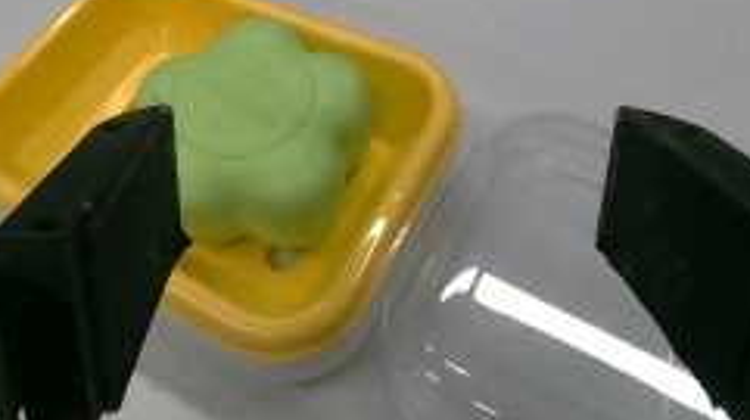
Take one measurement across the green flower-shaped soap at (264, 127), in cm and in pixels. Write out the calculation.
Physical size: about 6.2 cm
Edge pixels: (228, 31), (308, 240)
Size in the image = sqrt((308 - 228)^2 + (240 - 31)^2) = 224 px
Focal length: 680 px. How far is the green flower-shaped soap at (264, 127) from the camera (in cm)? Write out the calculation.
Distance = focal length * physical size / size in the image = 680 * 6.2 / 224 = 18.8 cm
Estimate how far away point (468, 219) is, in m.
0.196
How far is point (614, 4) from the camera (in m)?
0.240
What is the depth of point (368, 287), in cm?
15.6
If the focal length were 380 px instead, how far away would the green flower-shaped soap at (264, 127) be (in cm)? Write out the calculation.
Distance = focal length * physical size / size in the image = 380 * 6.2 / 224 = 10.5 cm
